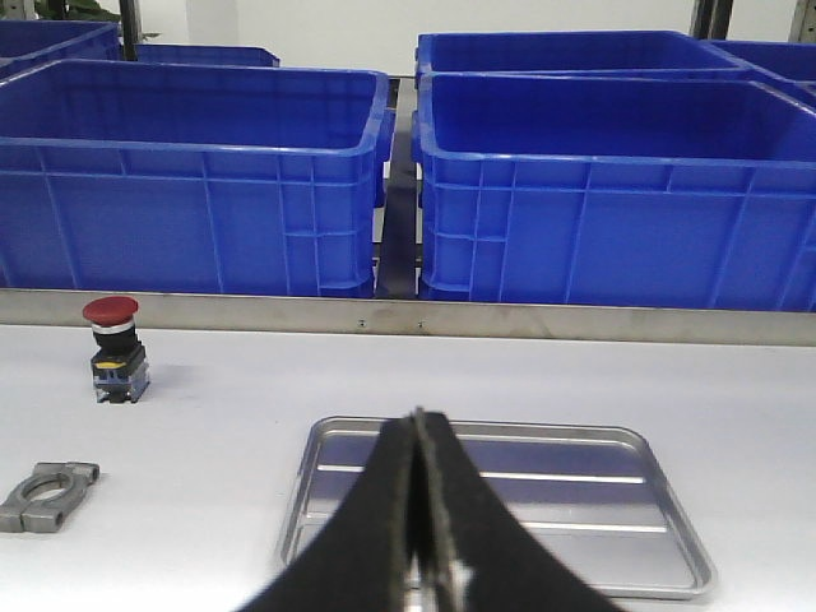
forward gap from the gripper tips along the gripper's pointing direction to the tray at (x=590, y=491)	9.1 in
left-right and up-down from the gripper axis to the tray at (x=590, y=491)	right by 4.5 in, down by 7.4 in
